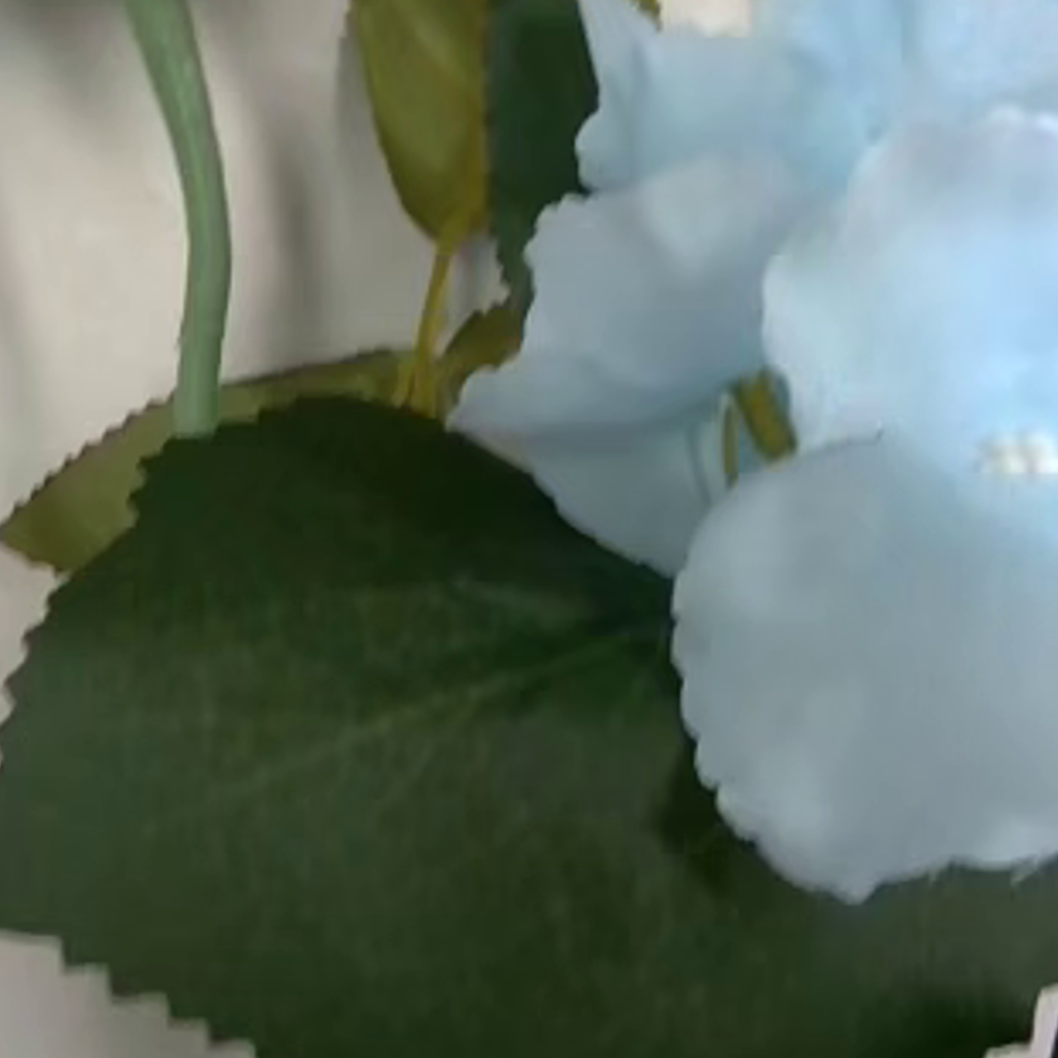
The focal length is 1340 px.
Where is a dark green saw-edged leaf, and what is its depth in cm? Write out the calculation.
Position in the image: (345, 746)
Edge pixels: (49, 613), (991, 1047)
Apparent size = √((991 − 49)² + (1047 − 613)²) = 1037 px
Physical size ≈ 8.3 cm
Depth = focal length × physical size ÷ apparent size = 1340 × 8.3 ÷ 1037 = 10.7 cm
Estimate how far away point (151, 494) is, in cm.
12.2
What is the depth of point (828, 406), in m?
0.108
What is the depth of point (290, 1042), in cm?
10.1
